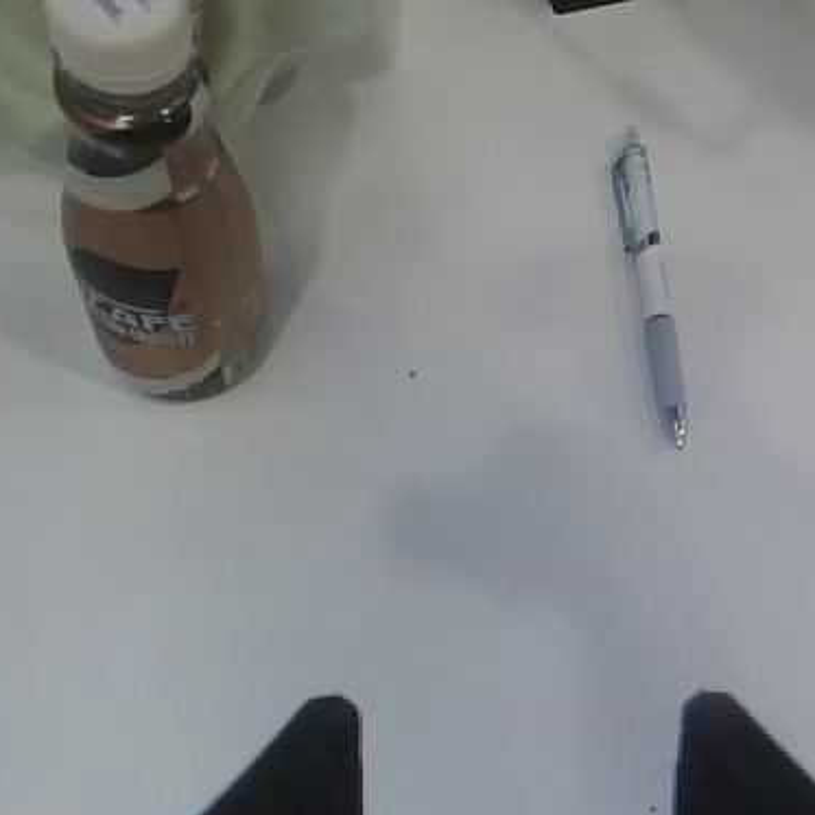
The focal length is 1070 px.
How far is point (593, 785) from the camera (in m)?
0.363
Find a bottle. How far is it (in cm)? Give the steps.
Position in the image: (158, 206)
Endpoints: (63, 204), (246, 189)
Apparent span = √((246 - 63)² + (204 - 189)²) = 184 px
Actual span ≈ 5.1 cm
Distance = focal length × actual span / apparent span = 1070 × 5.1 / 184 = 29.7 cm
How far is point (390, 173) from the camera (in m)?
0.440
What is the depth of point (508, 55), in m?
0.474
